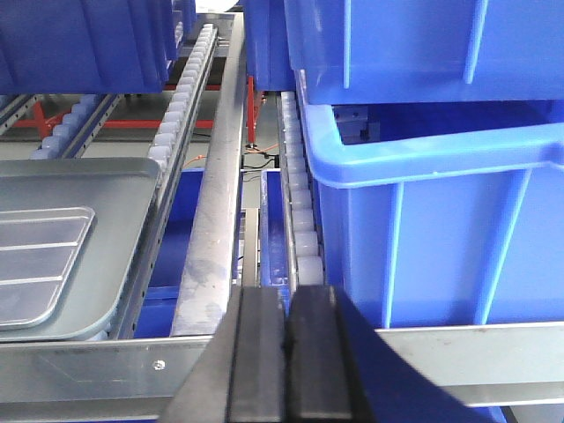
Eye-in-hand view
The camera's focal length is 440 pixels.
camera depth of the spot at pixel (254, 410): 7.1cm
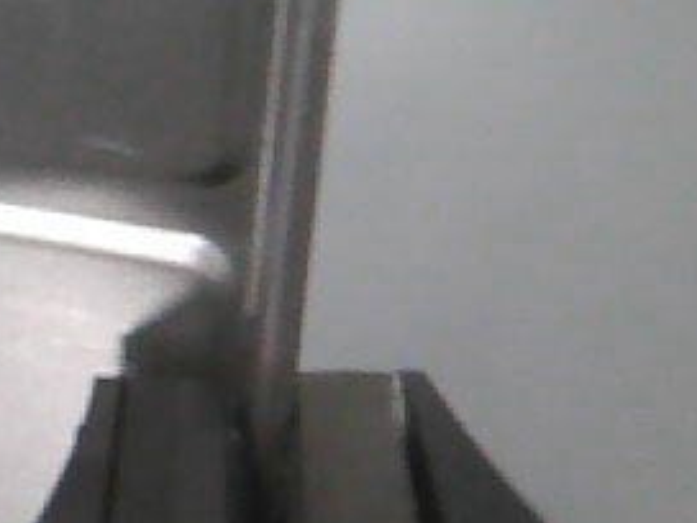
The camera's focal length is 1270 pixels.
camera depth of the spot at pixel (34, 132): 12.4cm
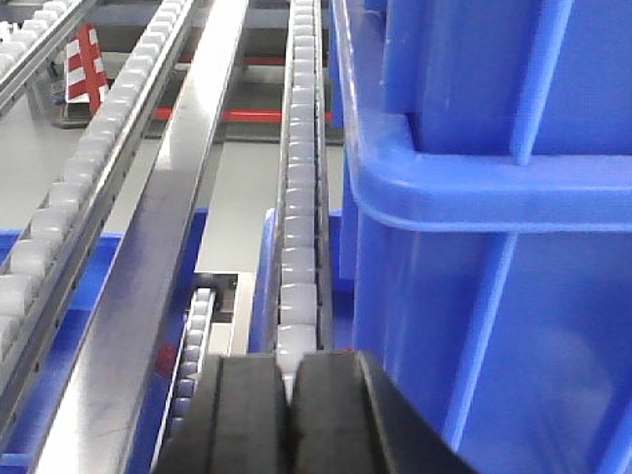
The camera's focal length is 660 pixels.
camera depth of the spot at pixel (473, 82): 19.1cm
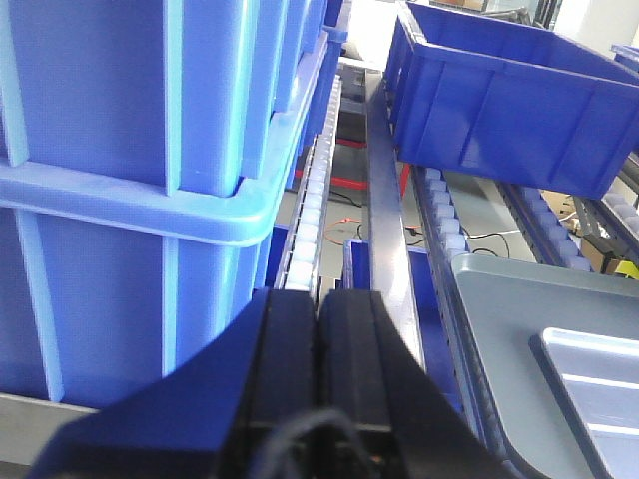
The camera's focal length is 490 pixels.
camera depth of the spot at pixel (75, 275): 26.3cm
